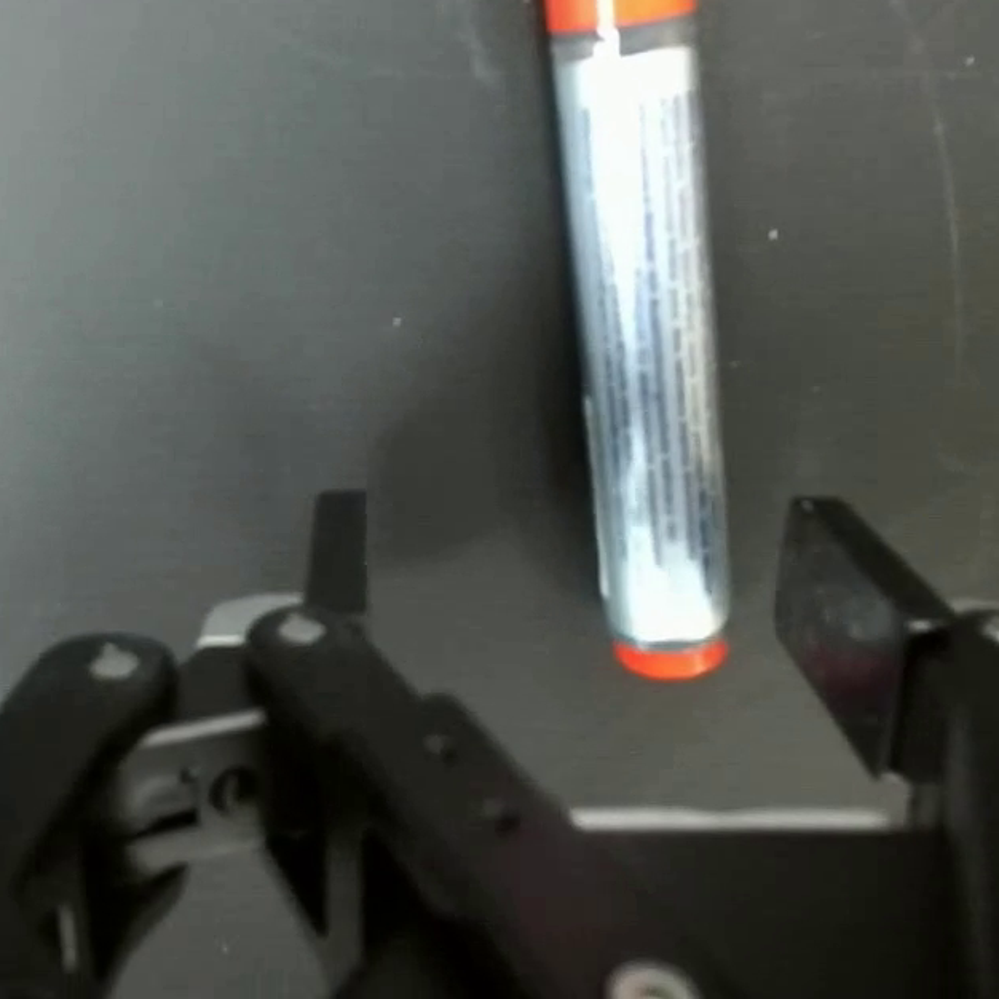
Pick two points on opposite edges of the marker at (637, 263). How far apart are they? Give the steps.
Physical span ≈ 1.8 cm
Edge pixels: (572, 267), (709, 259)
Apparent span = √((709 - 572)² + (267 - 259)²) = 137 px
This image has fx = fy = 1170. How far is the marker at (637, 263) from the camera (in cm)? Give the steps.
Depth = focal length × physical span / apparent span = 1170 × 1.8 / 137 = 15.4 cm
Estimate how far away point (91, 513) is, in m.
0.173
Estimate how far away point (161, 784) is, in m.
0.112
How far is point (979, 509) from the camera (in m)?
0.189
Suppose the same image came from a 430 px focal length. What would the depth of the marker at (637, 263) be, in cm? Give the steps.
Depth = focal length × physical span / apparent span = 430 × 1.8 / 137 = 5.6 cm
